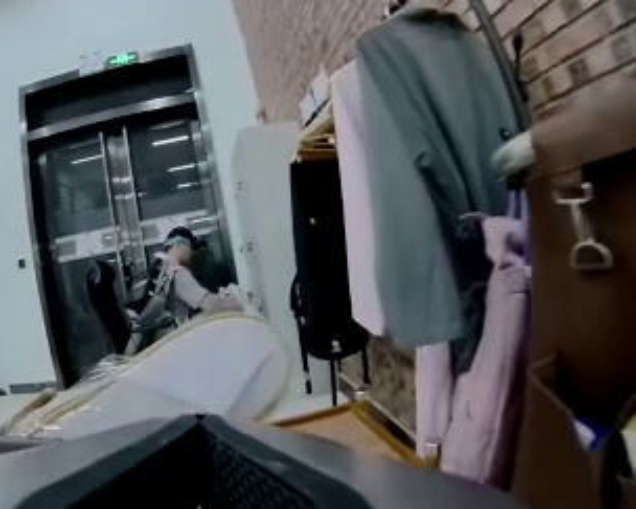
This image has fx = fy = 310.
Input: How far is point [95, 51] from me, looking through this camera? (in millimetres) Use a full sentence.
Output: Measured from the camera, point [95, 51] is 2359 mm away.
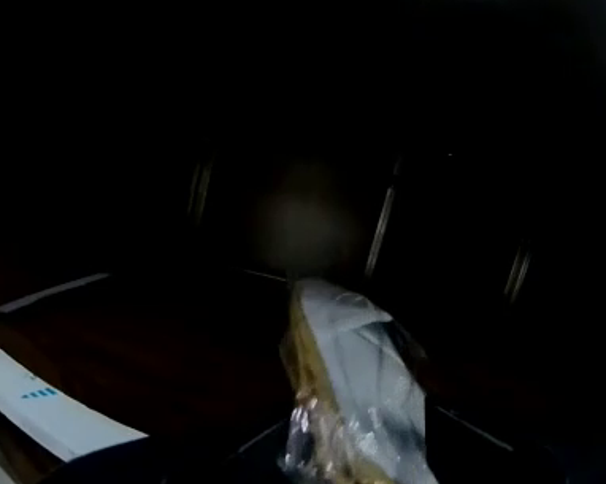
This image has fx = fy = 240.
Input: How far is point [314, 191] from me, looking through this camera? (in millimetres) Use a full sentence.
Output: Measured from the camera, point [314, 191] is 459 mm away.
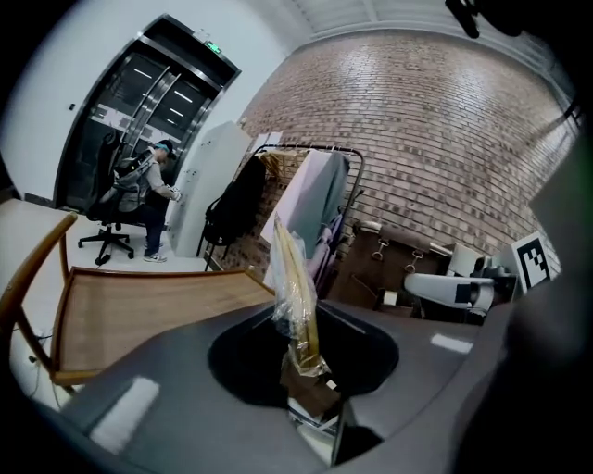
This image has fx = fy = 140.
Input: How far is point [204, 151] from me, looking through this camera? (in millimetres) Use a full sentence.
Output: Measured from the camera, point [204, 151] is 1520 mm away.
